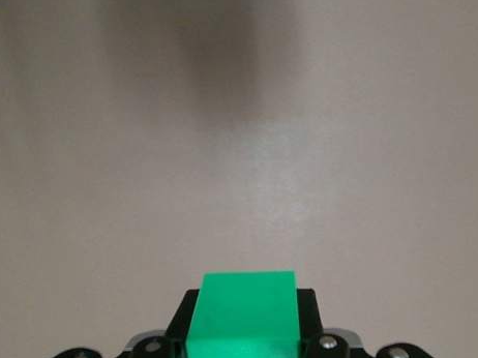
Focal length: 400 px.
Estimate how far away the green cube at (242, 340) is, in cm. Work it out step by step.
Real span ≈ 3.3 cm
Endpoints: (186, 340), (299, 340)
Span in the image = 299 − 186 = 113 px
Depth = focal length × real span / span in the image = 400 × 3.3 / 113 = 11.7 cm
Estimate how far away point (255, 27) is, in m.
0.302
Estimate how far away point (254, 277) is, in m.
0.146
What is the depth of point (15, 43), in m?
0.295
